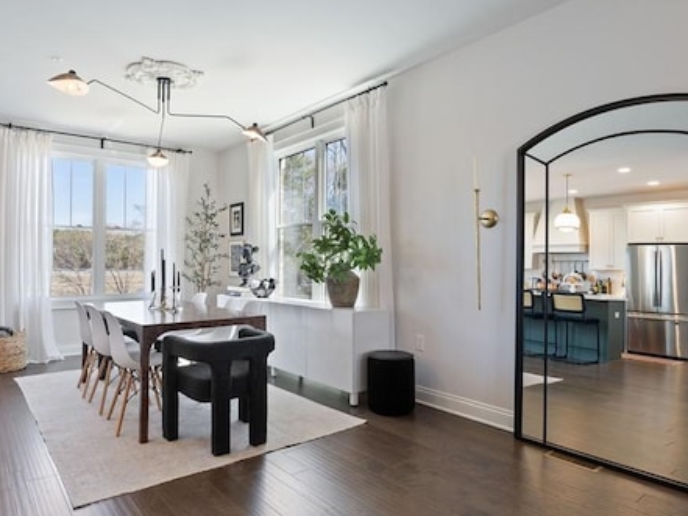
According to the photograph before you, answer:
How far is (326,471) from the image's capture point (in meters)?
2.55

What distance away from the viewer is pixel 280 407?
12.0 ft

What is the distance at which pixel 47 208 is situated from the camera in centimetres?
536

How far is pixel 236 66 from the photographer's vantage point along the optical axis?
155 inches

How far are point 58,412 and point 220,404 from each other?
5.23ft

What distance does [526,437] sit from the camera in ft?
10.2

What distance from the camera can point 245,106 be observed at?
4.95 metres

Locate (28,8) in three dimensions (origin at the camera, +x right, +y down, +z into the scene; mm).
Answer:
(-2043, -1610, 2985)

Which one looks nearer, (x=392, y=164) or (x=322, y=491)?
(x=322, y=491)

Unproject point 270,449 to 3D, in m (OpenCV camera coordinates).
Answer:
(-0.46, 1.19, 2.83)

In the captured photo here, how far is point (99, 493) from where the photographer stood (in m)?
2.19

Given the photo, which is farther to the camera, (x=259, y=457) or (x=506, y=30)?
(x=506, y=30)

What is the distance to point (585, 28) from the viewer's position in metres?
3.07

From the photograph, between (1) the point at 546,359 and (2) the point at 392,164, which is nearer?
(1) the point at 546,359

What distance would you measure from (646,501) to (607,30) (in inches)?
103

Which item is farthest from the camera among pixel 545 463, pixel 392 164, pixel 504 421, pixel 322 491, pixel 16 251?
pixel 16 251

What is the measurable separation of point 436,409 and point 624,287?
5.28 feet

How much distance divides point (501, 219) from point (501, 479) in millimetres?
1748

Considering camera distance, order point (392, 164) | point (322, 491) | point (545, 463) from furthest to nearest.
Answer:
1. point (392, 164)
2. point (545, 463)
3. point (322, 491)

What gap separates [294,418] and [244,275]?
235cm

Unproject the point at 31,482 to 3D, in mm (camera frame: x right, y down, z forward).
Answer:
(-1628, 1171, 2287)

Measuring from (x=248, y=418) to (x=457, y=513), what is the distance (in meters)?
1.43

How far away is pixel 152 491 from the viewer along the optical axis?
2240 mm
